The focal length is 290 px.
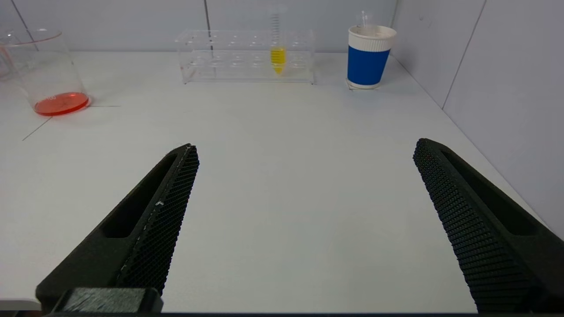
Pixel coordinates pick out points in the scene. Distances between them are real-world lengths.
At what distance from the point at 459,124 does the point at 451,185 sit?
1.213ft

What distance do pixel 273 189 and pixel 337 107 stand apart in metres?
0.21

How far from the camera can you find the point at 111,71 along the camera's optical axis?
564 millimetres

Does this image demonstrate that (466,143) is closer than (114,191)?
No

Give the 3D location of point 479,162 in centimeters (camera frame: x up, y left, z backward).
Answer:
(0.0, -23.7, -34.6)

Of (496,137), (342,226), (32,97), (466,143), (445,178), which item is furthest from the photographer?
(32,97)

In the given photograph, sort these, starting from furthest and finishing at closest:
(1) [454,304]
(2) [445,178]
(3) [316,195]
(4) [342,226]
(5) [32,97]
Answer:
(5) [32,97] → (3) [316,195] → (4) [342,226] → (1) [454,304] → (2) [445,178]

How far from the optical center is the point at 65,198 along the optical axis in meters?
0.29

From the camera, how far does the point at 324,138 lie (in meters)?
0.38

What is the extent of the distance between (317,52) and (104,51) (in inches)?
19.32

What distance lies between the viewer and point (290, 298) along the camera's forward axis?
0.21 meters

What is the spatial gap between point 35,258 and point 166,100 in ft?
0.96

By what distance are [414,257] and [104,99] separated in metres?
0.50

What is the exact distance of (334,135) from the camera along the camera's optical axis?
38.8cm

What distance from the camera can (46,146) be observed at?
362 millimetres

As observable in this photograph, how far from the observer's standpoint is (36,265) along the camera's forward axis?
0.761 feet

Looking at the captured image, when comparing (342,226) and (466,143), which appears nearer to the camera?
(342,226)

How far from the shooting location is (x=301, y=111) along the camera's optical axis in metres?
0.44

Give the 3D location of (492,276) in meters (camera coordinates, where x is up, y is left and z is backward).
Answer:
(-0.031, -0.056, -0.076)

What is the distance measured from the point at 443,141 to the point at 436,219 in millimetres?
151

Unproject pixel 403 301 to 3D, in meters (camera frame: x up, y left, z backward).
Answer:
(-0.104, -0.088, -0.211)

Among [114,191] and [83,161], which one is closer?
[114,191]

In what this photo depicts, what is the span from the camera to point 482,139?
358mm
